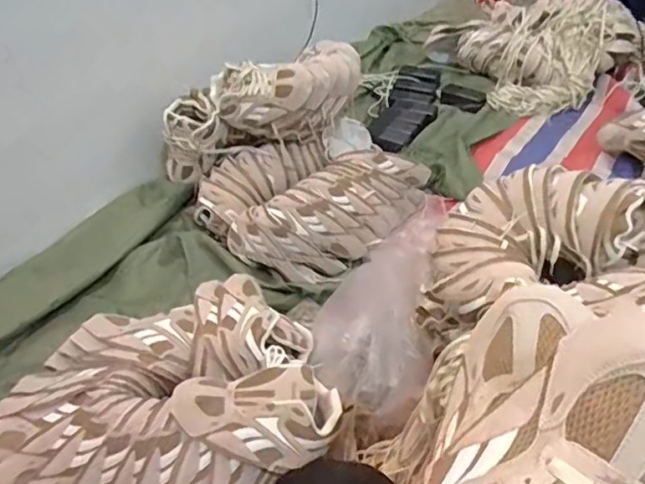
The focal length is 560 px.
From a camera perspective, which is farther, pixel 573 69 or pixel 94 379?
pixel 573 69

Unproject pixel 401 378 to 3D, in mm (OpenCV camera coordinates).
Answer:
(121, 208, 851)

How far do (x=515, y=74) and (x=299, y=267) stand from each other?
93.9 cm

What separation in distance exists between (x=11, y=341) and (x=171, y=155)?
20.41 inches

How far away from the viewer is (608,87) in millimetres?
1600

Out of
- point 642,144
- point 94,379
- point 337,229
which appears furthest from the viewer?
point 642,144

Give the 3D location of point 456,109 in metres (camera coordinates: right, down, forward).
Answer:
(0.381, -0.378, 1.598)

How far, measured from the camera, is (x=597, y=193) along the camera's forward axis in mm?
822

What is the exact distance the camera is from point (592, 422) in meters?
0.268

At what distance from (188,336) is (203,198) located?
403 millimetres

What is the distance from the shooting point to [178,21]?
1289 millimetres

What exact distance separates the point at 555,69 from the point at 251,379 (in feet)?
4.123

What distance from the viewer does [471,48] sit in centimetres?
165.2

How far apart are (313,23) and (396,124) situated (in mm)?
449

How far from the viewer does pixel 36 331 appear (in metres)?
1.139

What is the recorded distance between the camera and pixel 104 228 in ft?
4.214

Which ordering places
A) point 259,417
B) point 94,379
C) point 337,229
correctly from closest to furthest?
1. point 259,417
2. point 94,379
3. point 337,229

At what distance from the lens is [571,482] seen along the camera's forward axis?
0.263m

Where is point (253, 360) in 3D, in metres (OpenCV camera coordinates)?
(-0.108, 0.184, 0.868)

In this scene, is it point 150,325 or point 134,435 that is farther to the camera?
point 150,325

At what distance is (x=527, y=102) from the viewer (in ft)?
5.101

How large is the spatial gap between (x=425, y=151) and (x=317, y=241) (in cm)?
44.6

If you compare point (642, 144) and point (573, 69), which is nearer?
point (642, 144)
